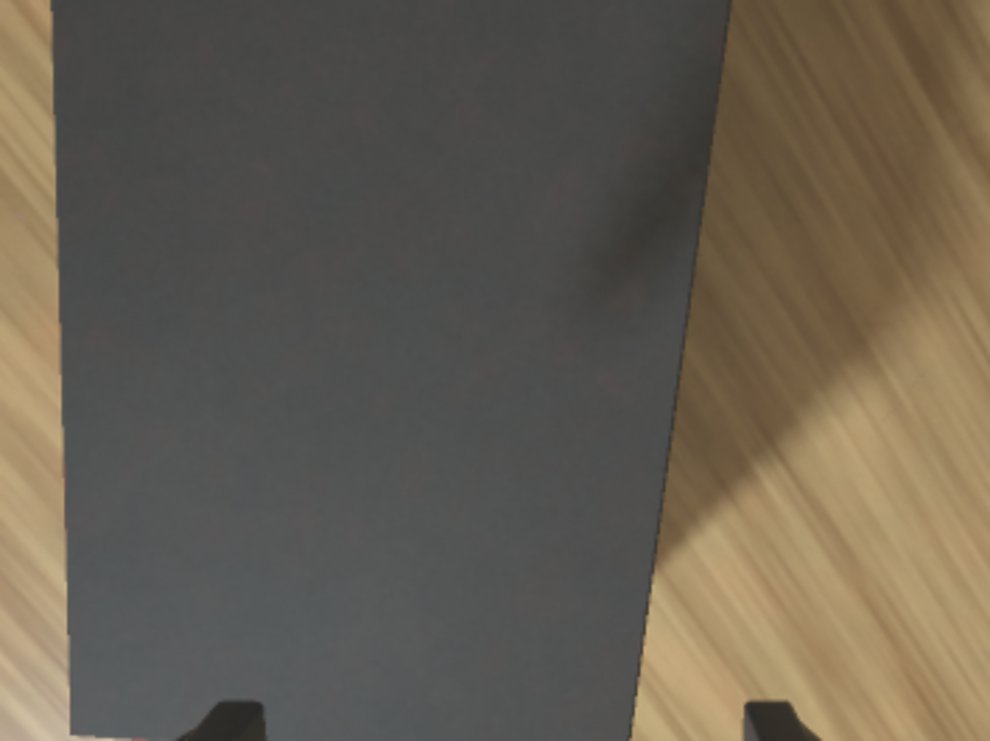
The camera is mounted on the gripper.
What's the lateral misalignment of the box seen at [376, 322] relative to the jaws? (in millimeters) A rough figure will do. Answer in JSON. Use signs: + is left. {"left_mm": 26}
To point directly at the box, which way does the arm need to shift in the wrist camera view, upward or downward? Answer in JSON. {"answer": "up"}
